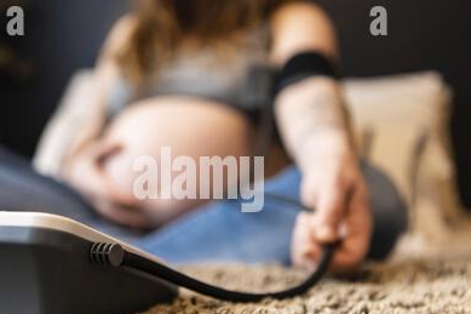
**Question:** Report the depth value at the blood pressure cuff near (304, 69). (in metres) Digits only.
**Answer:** 1.684

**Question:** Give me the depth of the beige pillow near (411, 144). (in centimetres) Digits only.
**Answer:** 212.5

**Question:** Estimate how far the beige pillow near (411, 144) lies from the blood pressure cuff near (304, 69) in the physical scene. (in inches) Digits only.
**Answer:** 21.6

